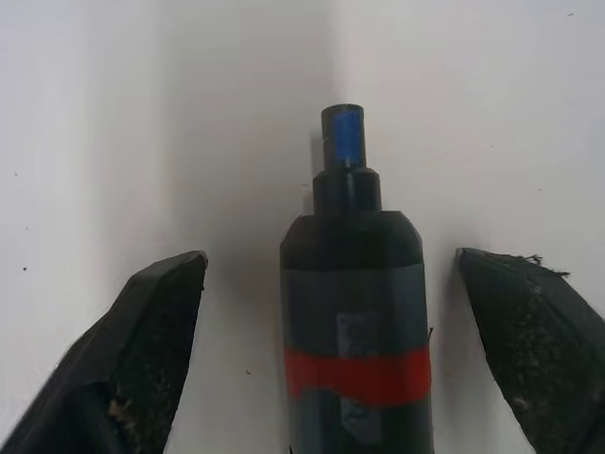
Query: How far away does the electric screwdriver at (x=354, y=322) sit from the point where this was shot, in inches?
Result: About 3.1 in
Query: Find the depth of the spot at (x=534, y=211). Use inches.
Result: About 4.0 in
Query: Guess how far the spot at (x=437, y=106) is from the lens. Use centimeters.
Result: About 10.3 cm
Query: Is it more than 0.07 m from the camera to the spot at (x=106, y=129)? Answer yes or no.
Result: Yes
